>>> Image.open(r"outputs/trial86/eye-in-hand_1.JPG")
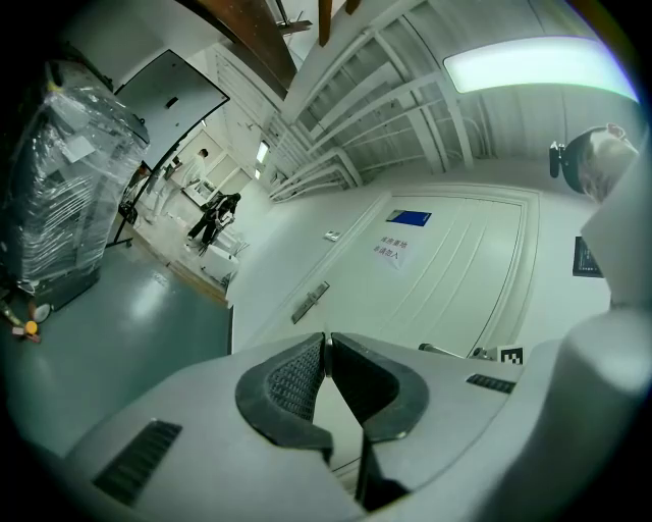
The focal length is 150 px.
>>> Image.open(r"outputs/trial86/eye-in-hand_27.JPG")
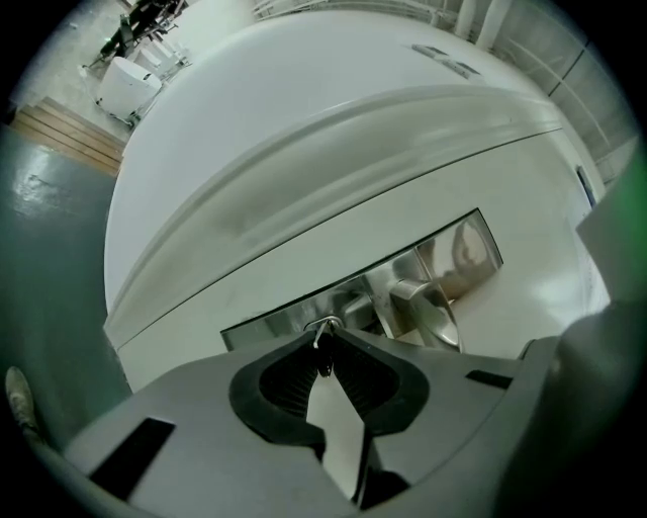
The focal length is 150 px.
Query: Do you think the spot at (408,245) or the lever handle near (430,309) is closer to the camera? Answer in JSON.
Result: {"value": "lever handle near (430,309)"}
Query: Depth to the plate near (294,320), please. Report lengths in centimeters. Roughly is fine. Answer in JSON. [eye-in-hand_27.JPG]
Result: {"value_cm": 14}
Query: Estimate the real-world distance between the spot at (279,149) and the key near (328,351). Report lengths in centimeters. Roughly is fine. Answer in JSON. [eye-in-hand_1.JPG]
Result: {"value_cm": 377}
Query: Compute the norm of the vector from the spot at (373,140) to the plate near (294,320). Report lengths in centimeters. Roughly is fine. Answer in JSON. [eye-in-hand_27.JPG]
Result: {"value_cm": 20}
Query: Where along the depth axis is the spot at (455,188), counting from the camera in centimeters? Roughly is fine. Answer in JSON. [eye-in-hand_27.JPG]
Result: {"value_cm": 13}
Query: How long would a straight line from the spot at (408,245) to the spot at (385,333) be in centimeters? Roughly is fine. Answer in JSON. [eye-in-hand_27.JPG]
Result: {"value_cm": 8}
